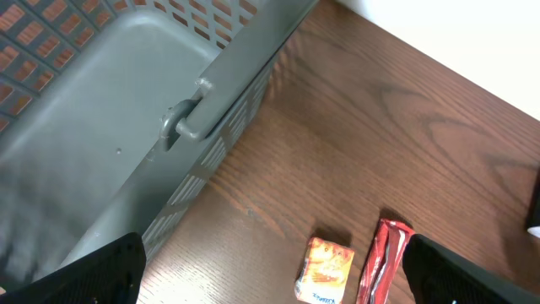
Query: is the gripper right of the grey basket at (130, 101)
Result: yes
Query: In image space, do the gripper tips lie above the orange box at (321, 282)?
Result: yes
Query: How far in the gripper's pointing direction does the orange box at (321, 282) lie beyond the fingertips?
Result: ~6.0 in
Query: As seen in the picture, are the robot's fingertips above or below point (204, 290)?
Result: above
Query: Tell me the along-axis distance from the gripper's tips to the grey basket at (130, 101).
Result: ~11.7 in
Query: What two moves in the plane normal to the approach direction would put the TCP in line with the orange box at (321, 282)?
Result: 2.3 in right, then 8.1 in down
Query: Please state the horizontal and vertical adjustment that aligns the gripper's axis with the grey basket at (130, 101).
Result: 7.7 in left, then 1.2 in down
